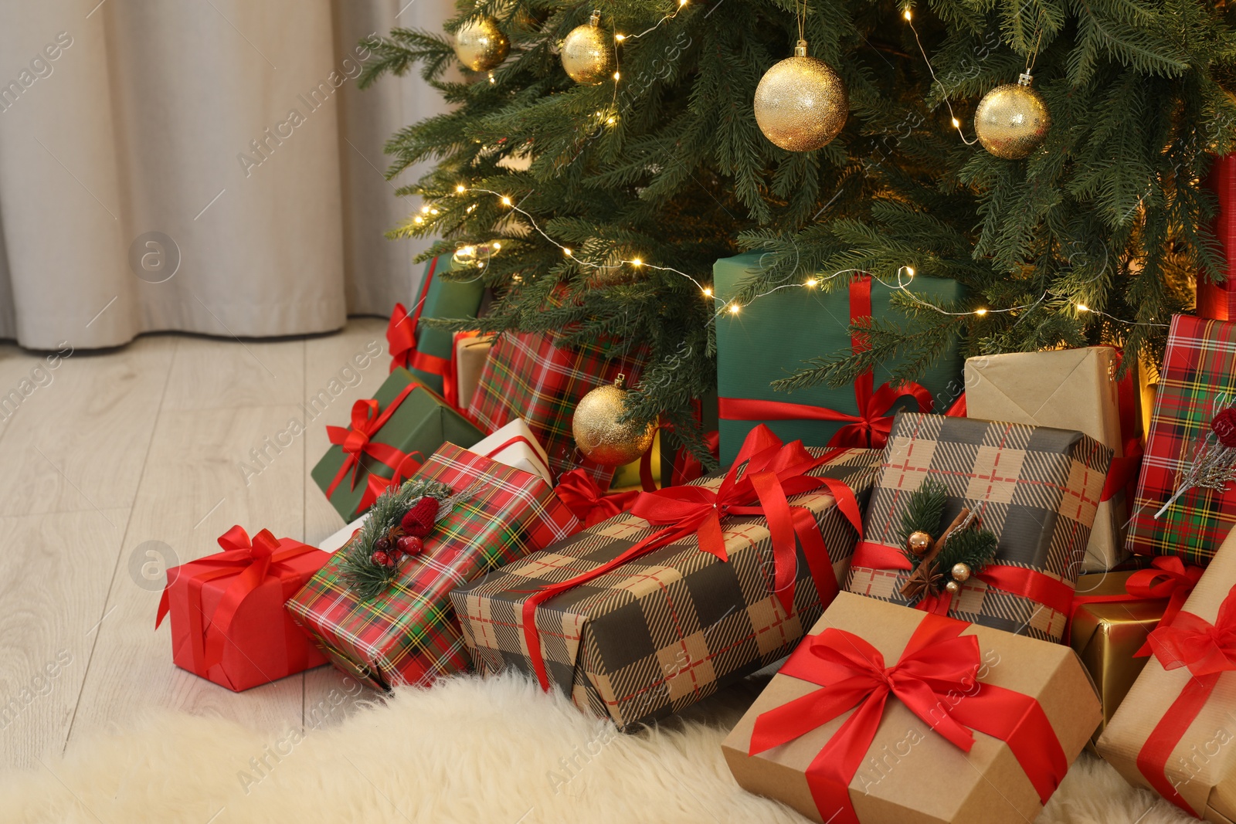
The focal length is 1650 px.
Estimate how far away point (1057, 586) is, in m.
1.14
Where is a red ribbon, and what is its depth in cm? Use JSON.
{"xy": [706, 525], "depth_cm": 122.4}
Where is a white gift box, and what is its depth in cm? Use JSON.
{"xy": [491, 447], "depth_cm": 143.7}
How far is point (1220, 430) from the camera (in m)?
1.14
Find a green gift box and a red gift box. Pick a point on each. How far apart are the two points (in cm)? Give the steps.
Green gift box: pixel (811, 336), depth ≈ 135.3 cm
Red gift box: pixel (241, 611), depth ≈ 129.9 cm
Difference across the image ≈ 50.4 cm
Depth difference = 135.3 - 129.9 = 5.4 cm
Distance = √(difference across the image² + depth difference²) = √(50.4² + 5.4²) = 50.7 cm
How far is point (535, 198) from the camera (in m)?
1.51
